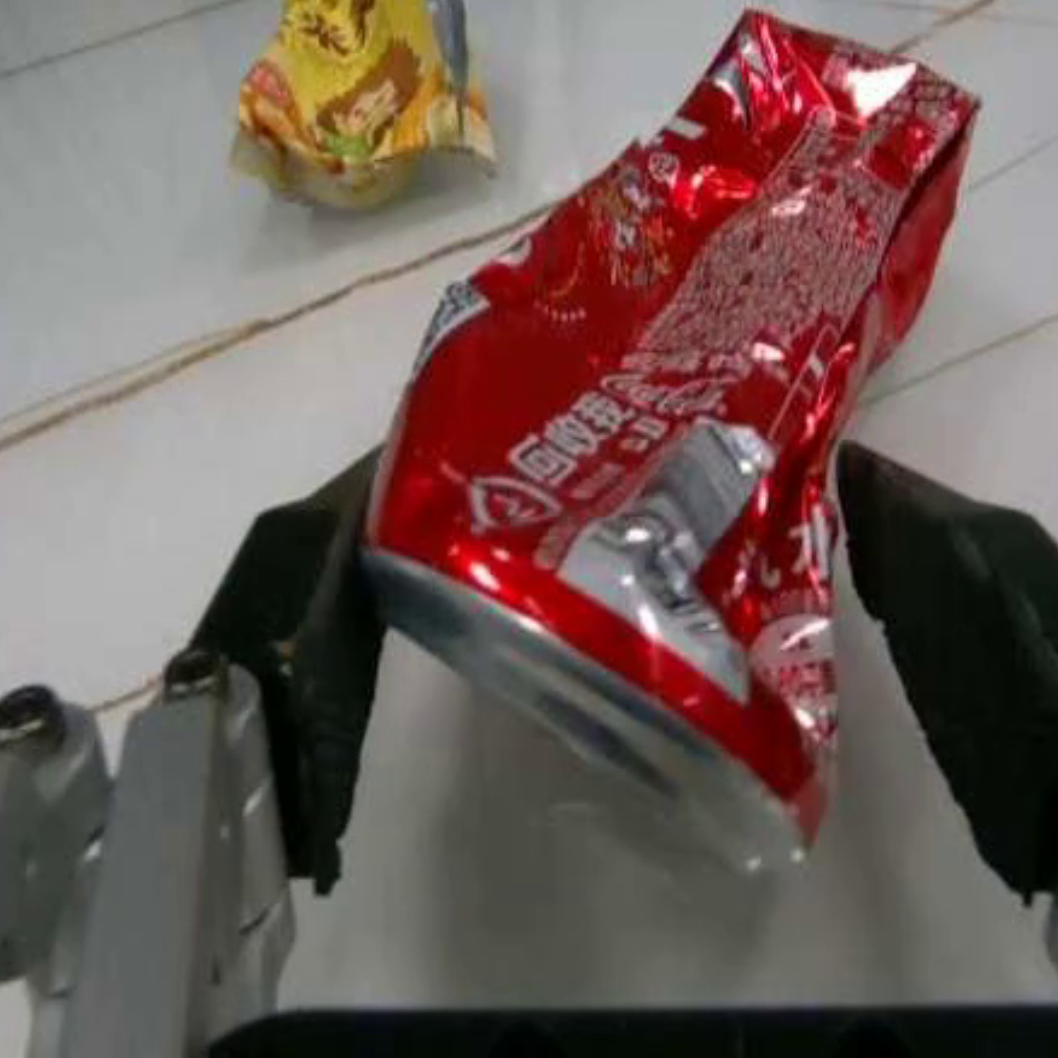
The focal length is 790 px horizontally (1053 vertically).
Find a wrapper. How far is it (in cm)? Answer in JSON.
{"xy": [363, 85], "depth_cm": 24.6}
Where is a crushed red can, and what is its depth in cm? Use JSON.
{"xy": [605, 525], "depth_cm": 9.7}
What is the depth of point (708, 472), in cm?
10.3
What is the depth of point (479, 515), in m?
0.10
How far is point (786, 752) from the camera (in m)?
0.09
